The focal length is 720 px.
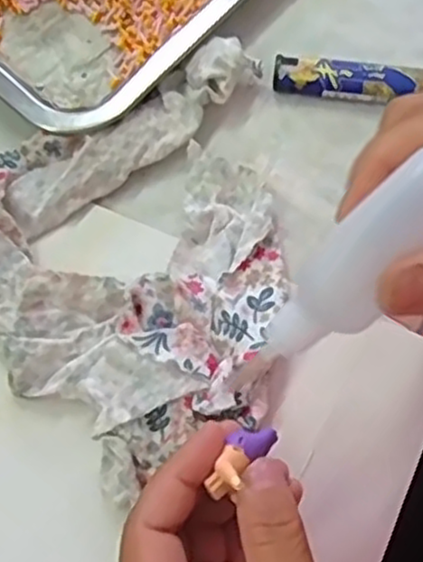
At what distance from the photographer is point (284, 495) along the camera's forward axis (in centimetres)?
25.8

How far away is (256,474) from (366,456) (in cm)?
7.4

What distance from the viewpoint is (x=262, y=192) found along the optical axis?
13.72 inches

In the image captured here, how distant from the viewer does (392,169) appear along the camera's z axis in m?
0.225

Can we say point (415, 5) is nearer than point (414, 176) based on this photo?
No

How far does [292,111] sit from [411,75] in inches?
2.46

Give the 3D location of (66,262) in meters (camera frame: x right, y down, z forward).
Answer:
(-0.069, -0.010, 0.353)

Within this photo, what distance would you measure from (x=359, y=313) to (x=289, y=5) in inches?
8.80

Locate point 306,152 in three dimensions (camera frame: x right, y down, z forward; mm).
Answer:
(49, -65, 359)

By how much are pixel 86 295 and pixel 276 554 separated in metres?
0.151

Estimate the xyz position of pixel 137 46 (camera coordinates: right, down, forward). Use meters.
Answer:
(-0.038, -0.123, 0.376)

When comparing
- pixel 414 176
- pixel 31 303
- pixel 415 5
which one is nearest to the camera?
pixel 414 176

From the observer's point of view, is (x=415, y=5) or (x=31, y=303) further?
(x=415, y=5)

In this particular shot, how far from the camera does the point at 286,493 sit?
258mm

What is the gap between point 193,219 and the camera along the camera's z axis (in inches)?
13.57

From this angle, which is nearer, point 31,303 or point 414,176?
point 414,176

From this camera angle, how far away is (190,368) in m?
0.308

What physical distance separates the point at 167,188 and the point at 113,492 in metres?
0.145

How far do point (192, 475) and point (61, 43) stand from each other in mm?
247

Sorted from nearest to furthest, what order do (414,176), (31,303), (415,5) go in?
(414,176)
(31,303)
(415,5)

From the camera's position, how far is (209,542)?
11.16 inches

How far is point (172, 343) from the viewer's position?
0.312m

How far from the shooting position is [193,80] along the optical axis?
361 millimetres
